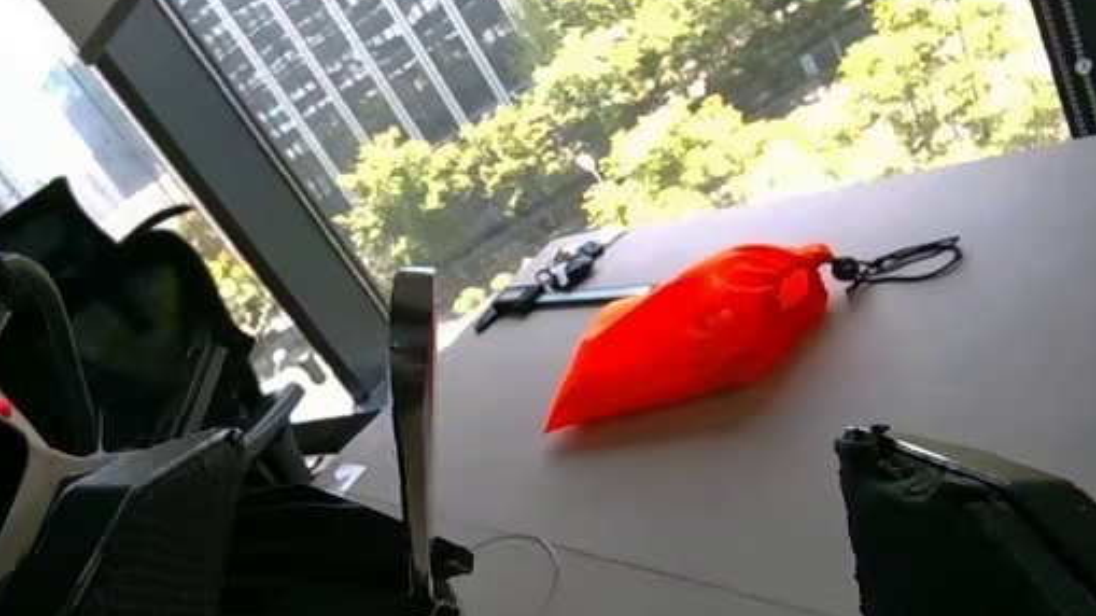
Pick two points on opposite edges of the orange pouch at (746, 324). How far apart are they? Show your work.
Physical size ≈ 8.0 cm
Endpoints: (713, 256), (768, 370)
Size in the image = √((768 - 713)² + (370 - 256)²) = 127 px
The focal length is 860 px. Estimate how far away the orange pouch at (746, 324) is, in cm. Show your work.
Distance = focal length · physical size / size in the image = 860 · 8.0 / 127 = 54.2 cm
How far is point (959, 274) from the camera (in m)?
0.507
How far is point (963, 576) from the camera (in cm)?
7.5
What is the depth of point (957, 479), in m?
0.080
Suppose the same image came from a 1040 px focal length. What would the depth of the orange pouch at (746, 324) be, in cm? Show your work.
Distance = focal length · physical size / size in the image = 1040 · 8.0 / 127 = 65.5 cm
